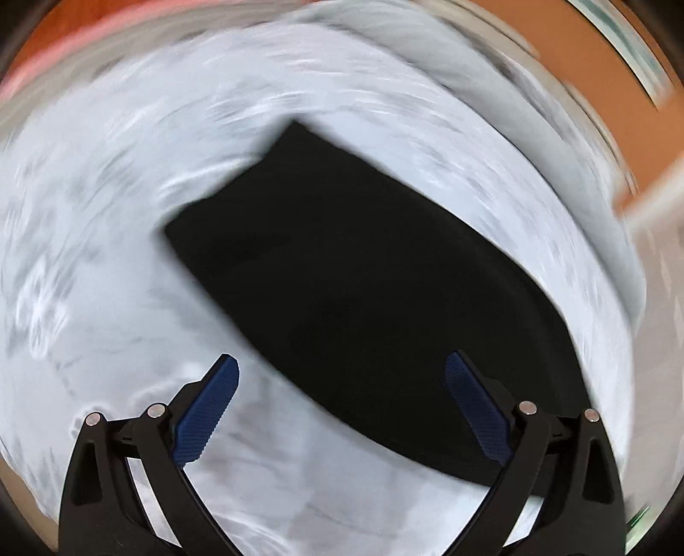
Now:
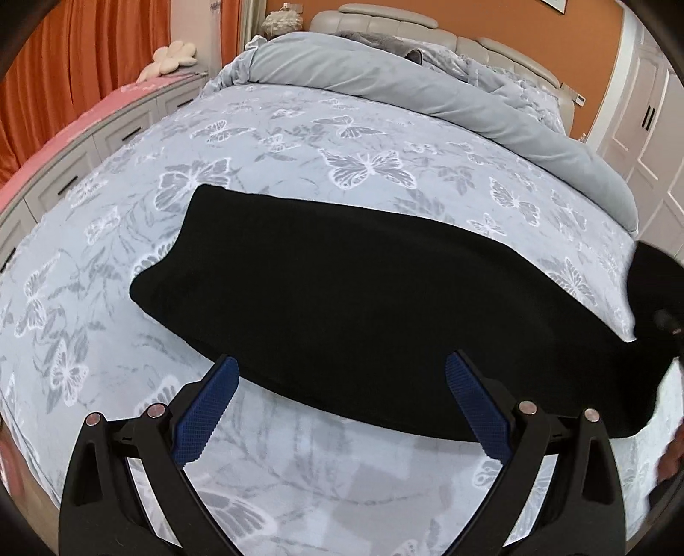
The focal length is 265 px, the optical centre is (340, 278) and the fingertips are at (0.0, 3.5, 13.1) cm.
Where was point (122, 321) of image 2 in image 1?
[129, 260]
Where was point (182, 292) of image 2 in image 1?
[239, 252]
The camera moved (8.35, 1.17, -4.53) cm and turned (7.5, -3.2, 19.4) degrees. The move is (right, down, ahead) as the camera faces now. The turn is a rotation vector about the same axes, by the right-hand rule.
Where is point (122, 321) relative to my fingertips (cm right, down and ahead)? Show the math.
Match in image 1: (129, 260)
Lens distortion: too large to triangulate
Estimated depth ≈ 19.0 cm
Right of the camera ≈ -21.3 cm
Down from the camera ≈ 4.2 cm
From the fingertips = (right, down, depth) - fingertips = (-21.3, 4.2, 19.0) - (0.0, 3.5, 13.1) = (-21.3, 0.7, 5.9) cm
Between the fingers? no
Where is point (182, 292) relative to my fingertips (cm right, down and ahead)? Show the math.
Match in image 1: (239, 252)
Lens distortion: too large to triangulate
Estimated depth ≈ 19.8 cm
Right of the camera ≈ -13.5 cm
Down from the camera ≈ 1.2 cm
From the fingertips = (right, down, depth) - fingertips = (-13.5, 1.2, 19.8) - (0.0, 3.5, 13.1) = (-13.5, -2.3, 6.7) cm
Between the fingers? no
